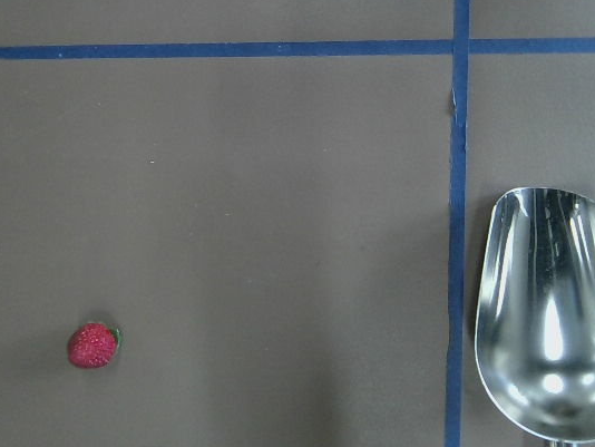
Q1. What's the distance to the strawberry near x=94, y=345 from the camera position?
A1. 349 mm

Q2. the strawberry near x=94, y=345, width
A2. 34 mm

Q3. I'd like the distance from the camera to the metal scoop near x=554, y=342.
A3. 317 mm

